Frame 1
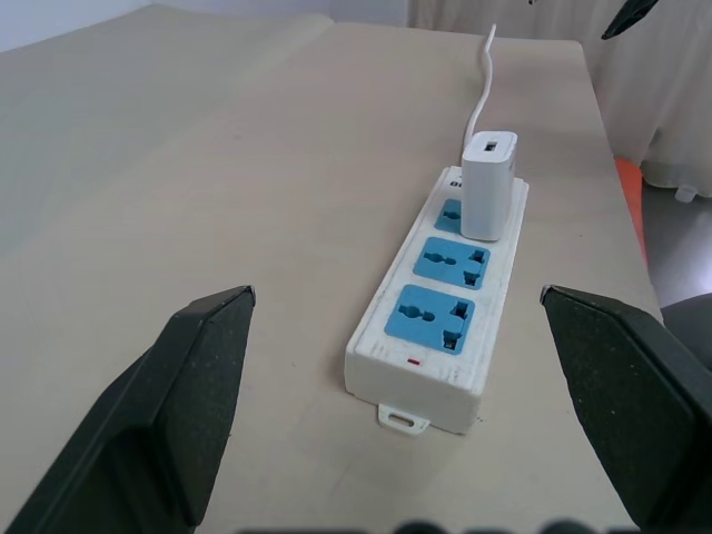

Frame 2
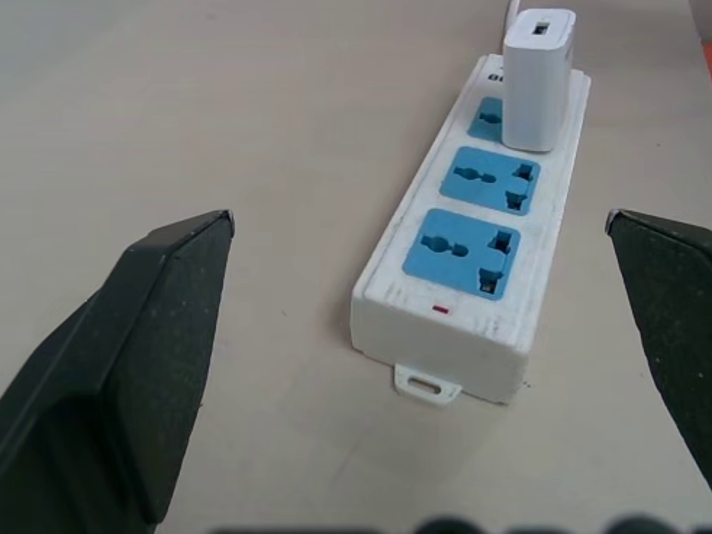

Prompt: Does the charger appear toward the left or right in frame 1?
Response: right

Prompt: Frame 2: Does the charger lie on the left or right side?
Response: right

